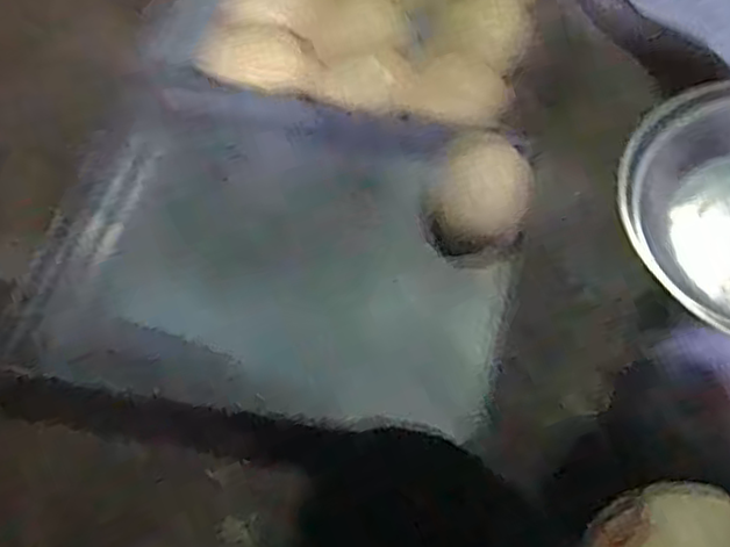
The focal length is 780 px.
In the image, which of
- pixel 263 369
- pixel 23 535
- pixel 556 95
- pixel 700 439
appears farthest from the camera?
pixel 556 95

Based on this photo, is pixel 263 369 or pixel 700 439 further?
pixel 263 369

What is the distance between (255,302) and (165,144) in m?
0.246

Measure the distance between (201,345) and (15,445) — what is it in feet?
0.641

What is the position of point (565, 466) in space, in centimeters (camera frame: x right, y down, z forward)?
(19.8, 19.1, 76.2)

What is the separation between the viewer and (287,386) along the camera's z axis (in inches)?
34.49

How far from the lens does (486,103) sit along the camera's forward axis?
0.962 m

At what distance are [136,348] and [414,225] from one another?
335mm

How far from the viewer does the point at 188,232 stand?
97.2 cm

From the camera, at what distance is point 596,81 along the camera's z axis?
102.0 centimetres

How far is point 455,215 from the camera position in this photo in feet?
3.031

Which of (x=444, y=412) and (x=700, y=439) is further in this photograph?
(x=444, y=412)

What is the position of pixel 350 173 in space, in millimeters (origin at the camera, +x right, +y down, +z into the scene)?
(-16, -125, 986)

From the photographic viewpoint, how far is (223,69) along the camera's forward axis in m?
1.068

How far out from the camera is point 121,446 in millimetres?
843

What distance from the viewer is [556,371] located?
793 millimetres

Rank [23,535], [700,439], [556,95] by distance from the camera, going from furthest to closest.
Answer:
[556,95] > [23,535] > [700,439]

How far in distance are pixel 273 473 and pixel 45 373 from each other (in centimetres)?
26.7

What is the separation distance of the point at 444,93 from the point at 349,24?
20.7 cm

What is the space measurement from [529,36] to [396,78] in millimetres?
199

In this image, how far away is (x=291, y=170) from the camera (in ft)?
3.253

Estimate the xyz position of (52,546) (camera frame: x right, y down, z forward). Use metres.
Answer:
(-0.285, 0.254, 0.802)

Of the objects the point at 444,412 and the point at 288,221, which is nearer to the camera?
the point at 444,412
